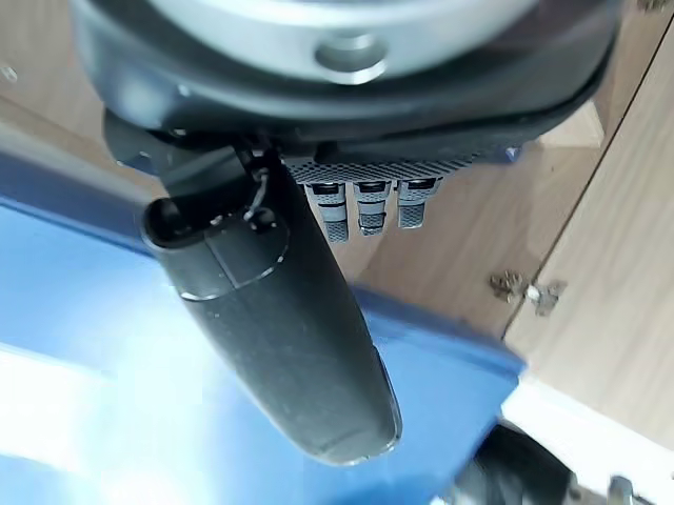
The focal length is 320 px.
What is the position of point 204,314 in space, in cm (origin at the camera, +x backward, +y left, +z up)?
(-6.3, 2.6, -1.0)

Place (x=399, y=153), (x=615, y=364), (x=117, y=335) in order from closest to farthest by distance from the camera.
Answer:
1. (x=399, y=153)
2. (x=117, y=335)
3. (x=615, y=364)

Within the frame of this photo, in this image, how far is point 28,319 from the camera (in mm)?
142

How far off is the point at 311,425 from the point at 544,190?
54.8cm

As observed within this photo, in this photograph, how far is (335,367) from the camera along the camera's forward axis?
0.247 feet

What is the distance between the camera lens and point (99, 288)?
0.140m

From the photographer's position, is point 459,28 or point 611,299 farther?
point 611,299

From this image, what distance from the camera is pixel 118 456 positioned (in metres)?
0.180

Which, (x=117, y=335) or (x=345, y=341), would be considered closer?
(x=345, y=341)

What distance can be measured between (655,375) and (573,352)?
0.083 metres

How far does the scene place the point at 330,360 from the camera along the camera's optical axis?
7.4 centimetres

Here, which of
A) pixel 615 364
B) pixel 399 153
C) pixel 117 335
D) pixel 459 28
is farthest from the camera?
pixel 615 364

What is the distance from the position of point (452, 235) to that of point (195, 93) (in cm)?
58.0

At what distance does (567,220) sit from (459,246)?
6.15 inches

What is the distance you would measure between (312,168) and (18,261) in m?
0.140

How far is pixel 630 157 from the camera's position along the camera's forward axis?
43.7 centimetres

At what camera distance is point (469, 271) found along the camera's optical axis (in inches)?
21.16

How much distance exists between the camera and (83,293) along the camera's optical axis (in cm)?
14.0

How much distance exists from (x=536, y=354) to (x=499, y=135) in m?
0.490

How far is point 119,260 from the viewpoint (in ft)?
0.443

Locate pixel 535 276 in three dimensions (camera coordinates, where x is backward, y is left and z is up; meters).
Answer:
(-0.467, -0.289, -0.017)

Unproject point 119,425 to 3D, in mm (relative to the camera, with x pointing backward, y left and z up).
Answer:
(-172, 117, -87)

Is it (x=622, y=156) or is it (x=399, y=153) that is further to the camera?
(x=622, y=156)
